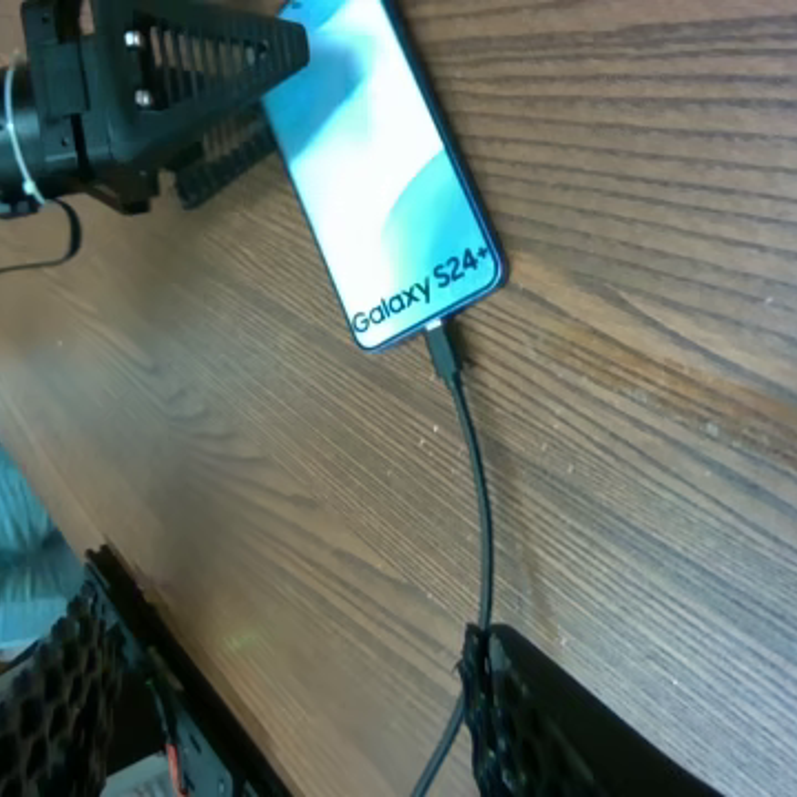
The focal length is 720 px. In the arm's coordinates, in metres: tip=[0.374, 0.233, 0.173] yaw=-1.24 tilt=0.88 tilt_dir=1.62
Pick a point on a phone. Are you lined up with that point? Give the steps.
Phone: at (390, 202)
Spot straight below the gripper: (772, 432)
Gap right in the picture: about -0.149 m
Gap up in the picture: about 0.070 m
Picture right, in the arm's axes = (cos(yaw), sin(yaw)) = (cos(-1.24), sin(-1.24)) = (0.325, -0.946)
Picture up, in the arm's axes = (-sin(yaw), cos(yaw)) = (0.946, 0.325)
Move = gap right * picture right + gap up * picture up = -0.149 * (0.325, -0.946) + 0.070 * (0.946, 0.325) = (0.018, 0.164) m
Goal = tip + move = (0.374, 0.233) + (0.018, 0.164) = (0.392, 0.397) m
Distance to move = sqrt(0.018^2 + 0.164^2) = 0.165 m
Lined up (within 0.02 m)? 0.165 >= 0.02, so no
